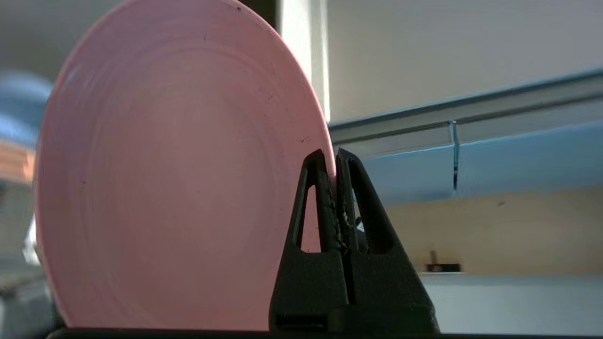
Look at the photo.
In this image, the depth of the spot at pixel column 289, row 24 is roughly 0.720 m.
